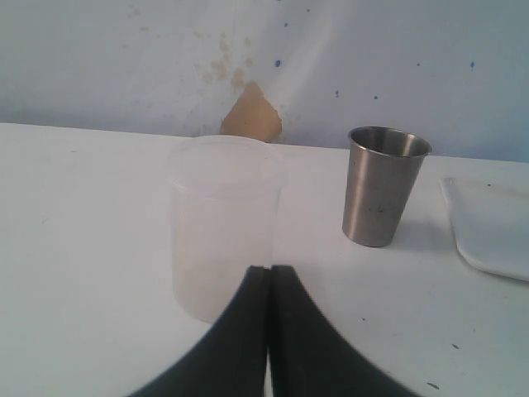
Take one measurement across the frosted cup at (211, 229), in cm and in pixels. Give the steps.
Actual size ~ 8.2 cm
Opposite edges: (171, 231), (274, 227)
Size in pixels = sqrt((274 - 171)**2 + (231 - 227)**2) = 103 px
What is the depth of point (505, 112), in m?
0.761
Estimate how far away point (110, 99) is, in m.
0.764
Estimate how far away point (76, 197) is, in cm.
52.7
